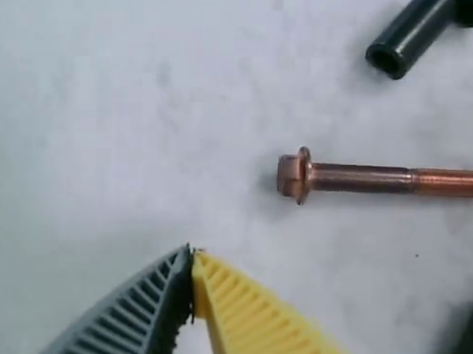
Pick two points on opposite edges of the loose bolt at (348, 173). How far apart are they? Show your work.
Real span ≈ 6.7 cm
Edge pixels: (277, 176), (467, 170)
Span in the image = √((467 − 277)² + (176 − 170)²) = 190 px
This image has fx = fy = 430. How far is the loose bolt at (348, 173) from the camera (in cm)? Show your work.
Distance = focal length × real span / span in the image = 430 × 6.7 / 190 = 15.2 cm
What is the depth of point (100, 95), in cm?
18.2
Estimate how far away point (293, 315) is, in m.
0.095
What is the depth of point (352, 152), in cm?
16.4
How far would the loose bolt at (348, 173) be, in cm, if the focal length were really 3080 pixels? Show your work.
Distance = focal length × real span / span in the image = 3080 × 6.7 / 190 = 108.6 cm
